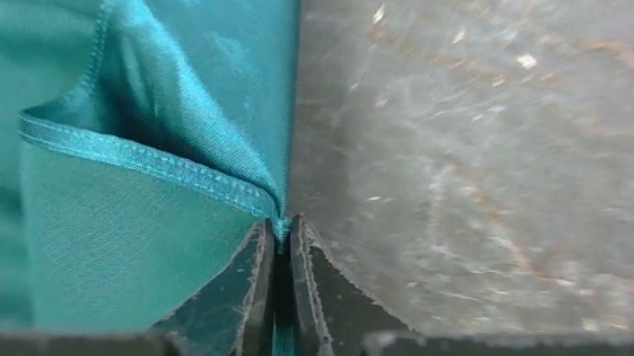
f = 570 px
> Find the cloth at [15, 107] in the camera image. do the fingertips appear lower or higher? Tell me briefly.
The fingertips are lower in the camera image.
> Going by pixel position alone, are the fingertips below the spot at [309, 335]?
No.
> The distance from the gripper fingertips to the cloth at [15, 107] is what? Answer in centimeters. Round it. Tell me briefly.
It measures 15 centimetres.
